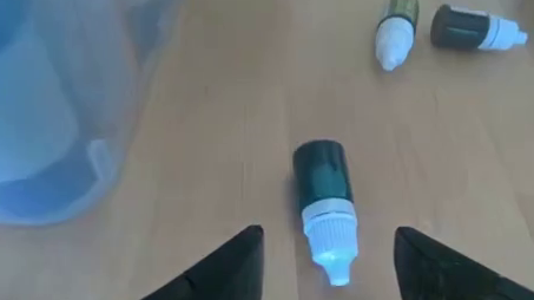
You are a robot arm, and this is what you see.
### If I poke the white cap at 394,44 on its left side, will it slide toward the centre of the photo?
No.

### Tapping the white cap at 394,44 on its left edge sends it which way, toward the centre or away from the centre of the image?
Away from the centre.

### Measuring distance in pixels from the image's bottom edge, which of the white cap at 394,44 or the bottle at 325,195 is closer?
The bottle.

